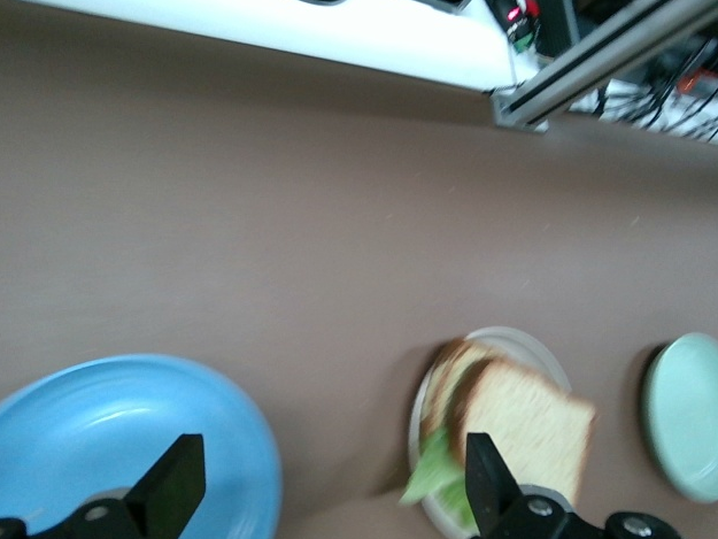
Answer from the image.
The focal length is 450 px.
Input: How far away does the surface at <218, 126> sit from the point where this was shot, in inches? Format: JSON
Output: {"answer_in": 15.5}
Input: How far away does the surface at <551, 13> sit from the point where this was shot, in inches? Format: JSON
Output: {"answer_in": 20.4}
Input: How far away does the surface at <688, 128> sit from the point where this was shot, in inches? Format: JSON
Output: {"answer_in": 28.0}
